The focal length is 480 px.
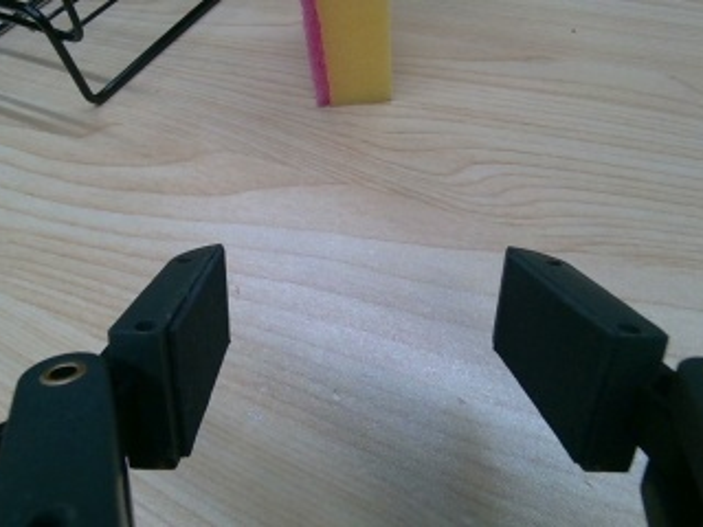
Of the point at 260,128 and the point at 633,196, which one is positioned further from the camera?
the point at 260,128

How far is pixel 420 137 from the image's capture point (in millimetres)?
185

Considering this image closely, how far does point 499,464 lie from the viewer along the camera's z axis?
11.9 cm

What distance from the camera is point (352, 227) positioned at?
0.163m

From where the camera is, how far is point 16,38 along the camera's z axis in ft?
0.831

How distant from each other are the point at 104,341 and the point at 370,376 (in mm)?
83

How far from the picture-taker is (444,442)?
123mm

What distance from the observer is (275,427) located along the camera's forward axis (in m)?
0.127

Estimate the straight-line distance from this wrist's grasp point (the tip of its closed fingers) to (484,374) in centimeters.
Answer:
4.6

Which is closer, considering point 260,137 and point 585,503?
point 585,503

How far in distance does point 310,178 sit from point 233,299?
0.181 feet

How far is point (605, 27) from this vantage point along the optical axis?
8.54 inches

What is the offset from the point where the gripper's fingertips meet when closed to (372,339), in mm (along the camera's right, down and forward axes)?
(4, 16, 27)

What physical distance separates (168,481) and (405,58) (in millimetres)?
190

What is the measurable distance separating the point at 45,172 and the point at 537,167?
193mm

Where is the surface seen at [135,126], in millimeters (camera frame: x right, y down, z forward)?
(-94, -60, 202)

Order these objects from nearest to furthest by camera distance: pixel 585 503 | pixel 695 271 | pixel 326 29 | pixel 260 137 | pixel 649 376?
1. pixel 649 376
2. pixel 585 503
3. pixel 695 271
4. pixel 326 29
5. pixel 260 137

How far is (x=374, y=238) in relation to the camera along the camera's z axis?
160mm

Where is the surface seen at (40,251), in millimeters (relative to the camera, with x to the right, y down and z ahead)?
(-113, -4, 167)

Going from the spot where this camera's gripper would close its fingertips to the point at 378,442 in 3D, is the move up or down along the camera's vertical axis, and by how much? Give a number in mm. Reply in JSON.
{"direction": "down", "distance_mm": 40}

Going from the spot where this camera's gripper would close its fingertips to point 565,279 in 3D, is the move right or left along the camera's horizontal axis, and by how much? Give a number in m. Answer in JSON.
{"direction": "right", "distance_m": 0.034}

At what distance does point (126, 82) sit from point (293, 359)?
0.549 feet

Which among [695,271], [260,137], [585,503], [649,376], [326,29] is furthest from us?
[260,137]

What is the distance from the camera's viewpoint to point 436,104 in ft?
0.641

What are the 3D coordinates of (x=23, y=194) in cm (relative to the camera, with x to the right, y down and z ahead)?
(-13.2, -2.8, 18.4)

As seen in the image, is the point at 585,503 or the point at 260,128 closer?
the point at 585,503

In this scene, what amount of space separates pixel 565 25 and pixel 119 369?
0.772 ft
